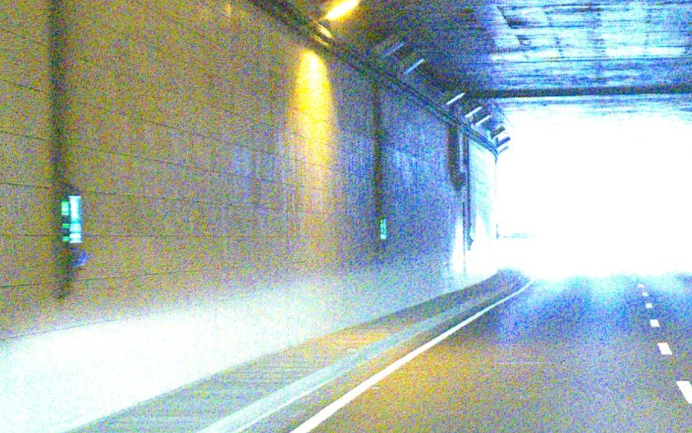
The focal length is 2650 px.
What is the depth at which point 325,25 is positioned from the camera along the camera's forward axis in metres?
31.7

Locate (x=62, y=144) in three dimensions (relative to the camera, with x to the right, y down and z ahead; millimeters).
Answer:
(-1762, -440, 16583)

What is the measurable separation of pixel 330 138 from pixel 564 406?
35.9 ft

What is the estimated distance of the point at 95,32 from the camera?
17.8 metres

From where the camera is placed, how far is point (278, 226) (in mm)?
27473

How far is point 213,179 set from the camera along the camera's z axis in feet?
75.5

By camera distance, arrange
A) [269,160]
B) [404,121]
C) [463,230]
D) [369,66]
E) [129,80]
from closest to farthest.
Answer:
[129,80]
[269,160]
[369,66]
[404,121]
[463,230]

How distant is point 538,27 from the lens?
41.6 m

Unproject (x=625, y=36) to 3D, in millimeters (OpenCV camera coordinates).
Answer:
(4653, -2968, 43975)

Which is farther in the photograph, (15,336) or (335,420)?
(335,420)

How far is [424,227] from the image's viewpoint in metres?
46.7

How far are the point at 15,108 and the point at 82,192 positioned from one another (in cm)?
214

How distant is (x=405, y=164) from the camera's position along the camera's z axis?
4281cm

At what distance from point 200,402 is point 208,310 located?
6.67ft

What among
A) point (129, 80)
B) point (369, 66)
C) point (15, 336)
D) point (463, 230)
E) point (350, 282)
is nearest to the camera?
point (15, 336)

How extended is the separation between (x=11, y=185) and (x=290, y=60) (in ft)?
45.9

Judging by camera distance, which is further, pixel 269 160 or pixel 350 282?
pixel 350 282

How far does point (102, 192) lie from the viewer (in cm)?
1784

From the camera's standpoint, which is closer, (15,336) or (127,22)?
(15,336)

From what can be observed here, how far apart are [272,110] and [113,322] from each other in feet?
30.0

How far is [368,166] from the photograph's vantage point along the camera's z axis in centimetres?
3758

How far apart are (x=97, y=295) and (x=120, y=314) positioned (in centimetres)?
95

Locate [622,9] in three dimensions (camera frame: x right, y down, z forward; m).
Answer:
(4.03, -3.00, 38.47)
